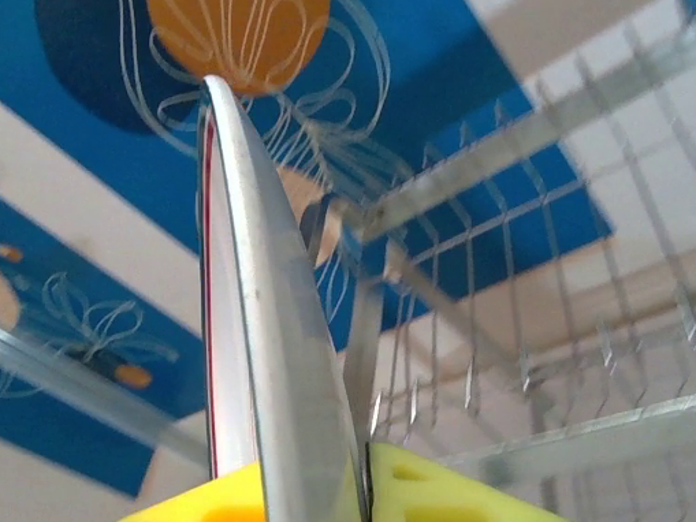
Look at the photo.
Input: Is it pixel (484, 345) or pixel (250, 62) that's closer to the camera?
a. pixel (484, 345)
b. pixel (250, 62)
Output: b
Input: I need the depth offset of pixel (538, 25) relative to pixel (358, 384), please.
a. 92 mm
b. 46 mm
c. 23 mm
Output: a
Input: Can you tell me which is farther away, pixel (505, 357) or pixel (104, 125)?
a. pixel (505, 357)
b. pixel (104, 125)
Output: a
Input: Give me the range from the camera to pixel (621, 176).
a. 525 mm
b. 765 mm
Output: a
